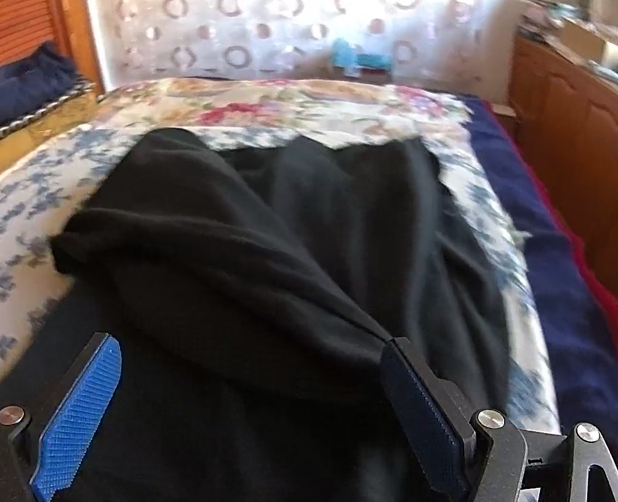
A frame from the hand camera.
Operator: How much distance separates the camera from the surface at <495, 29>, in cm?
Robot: 162.1 centimeters
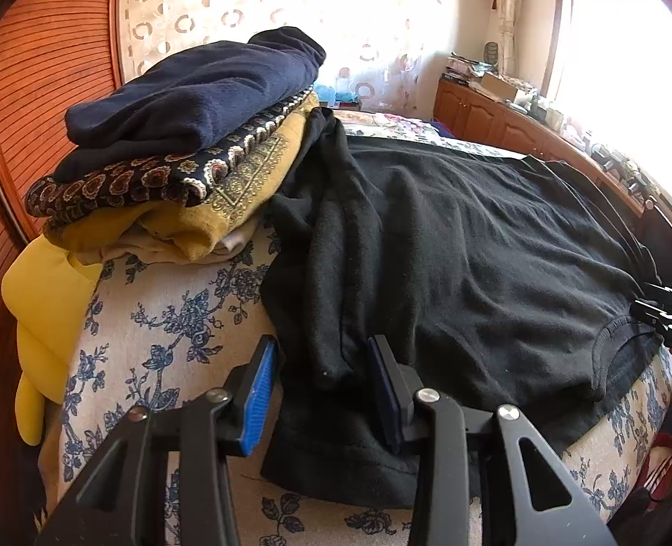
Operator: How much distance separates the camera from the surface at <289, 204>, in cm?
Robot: 15.9 centimeters
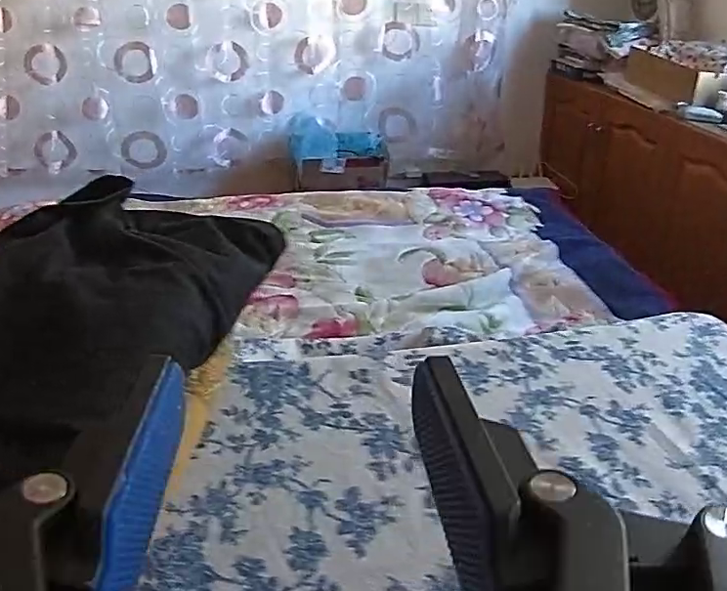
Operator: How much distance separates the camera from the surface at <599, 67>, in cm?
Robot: 195.1 centimeters
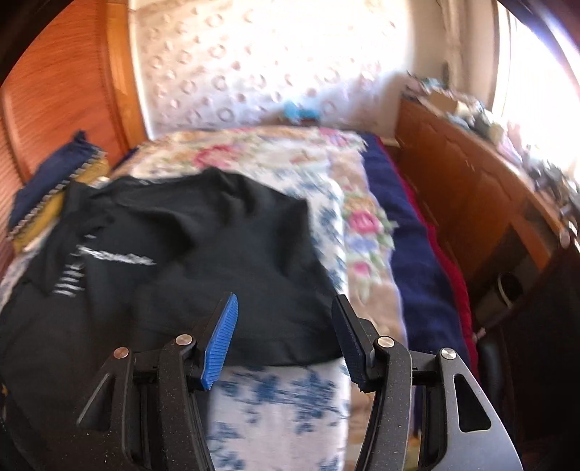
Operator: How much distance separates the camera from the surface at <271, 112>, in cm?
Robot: 173.8 centimeters
